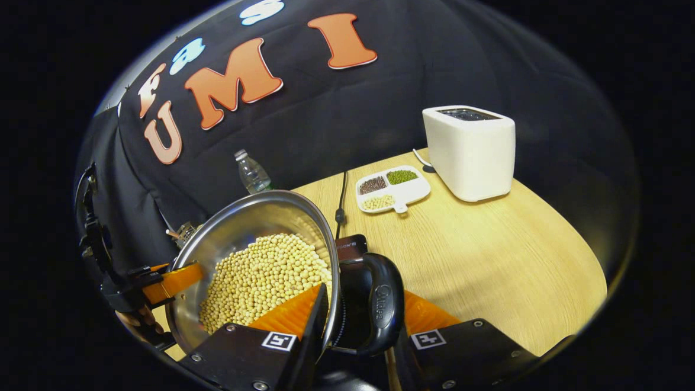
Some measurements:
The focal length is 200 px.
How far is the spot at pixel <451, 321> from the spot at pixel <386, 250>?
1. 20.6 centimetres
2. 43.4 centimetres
1
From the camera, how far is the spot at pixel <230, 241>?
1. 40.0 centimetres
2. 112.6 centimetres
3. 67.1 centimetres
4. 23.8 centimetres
4
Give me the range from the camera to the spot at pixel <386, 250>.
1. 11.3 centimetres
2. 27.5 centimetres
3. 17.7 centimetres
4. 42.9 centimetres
2
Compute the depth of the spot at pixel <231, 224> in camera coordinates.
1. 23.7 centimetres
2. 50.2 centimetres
1
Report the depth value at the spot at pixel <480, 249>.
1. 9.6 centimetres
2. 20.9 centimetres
2
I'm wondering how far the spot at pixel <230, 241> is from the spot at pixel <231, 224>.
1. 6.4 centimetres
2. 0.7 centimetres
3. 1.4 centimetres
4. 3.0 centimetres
4
